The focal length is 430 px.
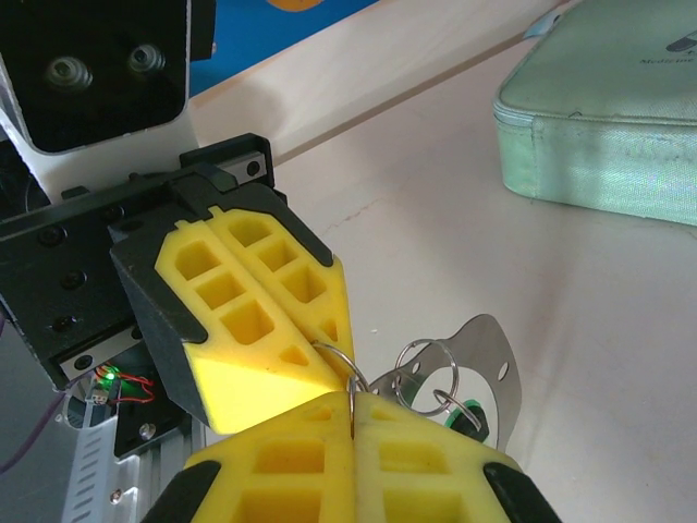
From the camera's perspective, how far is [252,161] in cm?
16.7

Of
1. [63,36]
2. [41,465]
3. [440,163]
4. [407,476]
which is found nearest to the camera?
[407,476]

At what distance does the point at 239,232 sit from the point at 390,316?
0.256 meters

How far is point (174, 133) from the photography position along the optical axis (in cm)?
13.6

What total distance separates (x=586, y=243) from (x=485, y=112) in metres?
0.255

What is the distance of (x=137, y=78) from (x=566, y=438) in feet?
0.929

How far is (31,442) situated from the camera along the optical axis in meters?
0.411

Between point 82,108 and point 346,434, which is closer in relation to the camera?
point 346,434

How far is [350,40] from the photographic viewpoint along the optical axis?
0.608 m

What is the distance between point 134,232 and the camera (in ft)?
0.391

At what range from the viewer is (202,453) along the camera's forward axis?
0.217 ft

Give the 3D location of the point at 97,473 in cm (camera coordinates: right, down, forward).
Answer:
(-21.3, 18.2, 36.3)

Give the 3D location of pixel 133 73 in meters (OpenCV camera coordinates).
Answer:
(-0.056, -0.049, 0.111)

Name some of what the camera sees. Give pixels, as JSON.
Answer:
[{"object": "flat silvery tag", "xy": [485, 365]}]

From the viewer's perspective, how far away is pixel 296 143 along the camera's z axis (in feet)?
2.220

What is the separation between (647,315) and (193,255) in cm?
30.4

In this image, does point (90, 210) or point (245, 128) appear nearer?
point (90, 210)

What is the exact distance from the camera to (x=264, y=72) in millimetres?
597
